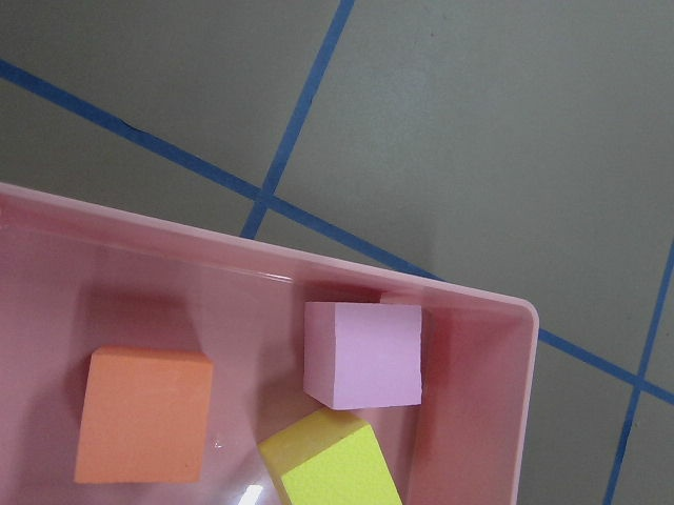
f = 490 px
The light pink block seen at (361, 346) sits 297 mm from the camera.
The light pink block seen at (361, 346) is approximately 80 mm in width.
